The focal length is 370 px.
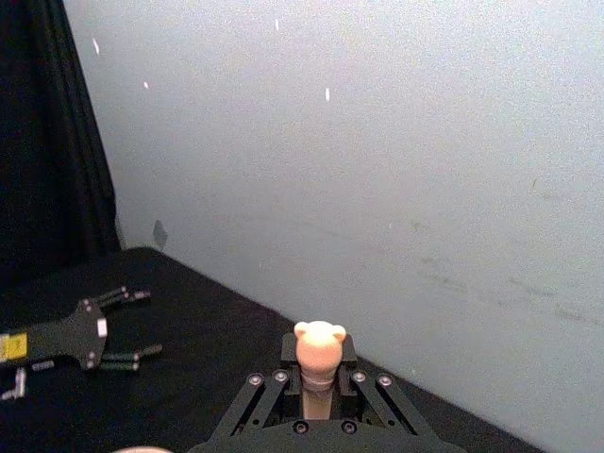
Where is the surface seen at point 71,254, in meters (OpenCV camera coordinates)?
(-0.586, 0.071, 0.946)

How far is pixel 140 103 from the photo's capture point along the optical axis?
0.738 m

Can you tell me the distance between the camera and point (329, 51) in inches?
17.08

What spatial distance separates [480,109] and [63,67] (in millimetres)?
889

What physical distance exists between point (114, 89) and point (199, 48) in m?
0.318

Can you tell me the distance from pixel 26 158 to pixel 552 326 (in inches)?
40.29

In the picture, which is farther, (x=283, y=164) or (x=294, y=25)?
(x=283, y=164)

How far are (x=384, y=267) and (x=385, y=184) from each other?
108 mm

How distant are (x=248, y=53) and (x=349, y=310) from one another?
390mm

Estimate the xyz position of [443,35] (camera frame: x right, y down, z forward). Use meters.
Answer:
(0.136, -0.182, 0.350)

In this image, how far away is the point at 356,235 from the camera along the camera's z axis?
19.28 inches

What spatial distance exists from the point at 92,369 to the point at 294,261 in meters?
0.306

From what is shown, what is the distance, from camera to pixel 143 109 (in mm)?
736

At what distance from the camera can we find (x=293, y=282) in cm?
59.9

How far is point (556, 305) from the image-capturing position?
0.356m

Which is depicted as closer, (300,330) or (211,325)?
(300,330)

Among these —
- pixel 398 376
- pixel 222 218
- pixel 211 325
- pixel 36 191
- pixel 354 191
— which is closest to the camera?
pixel 354 191

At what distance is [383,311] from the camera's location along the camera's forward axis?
497mm

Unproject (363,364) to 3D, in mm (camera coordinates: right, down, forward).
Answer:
(90, 194, 521)

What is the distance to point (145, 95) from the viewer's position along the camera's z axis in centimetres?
71.7

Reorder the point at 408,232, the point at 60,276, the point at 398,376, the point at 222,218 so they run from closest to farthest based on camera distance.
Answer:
1. the point at 408,232
2. the point at 398,376
3. the point at 222,218
4. the point at 60,276

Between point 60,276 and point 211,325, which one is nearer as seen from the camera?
point 211,325

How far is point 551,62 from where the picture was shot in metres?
0.304
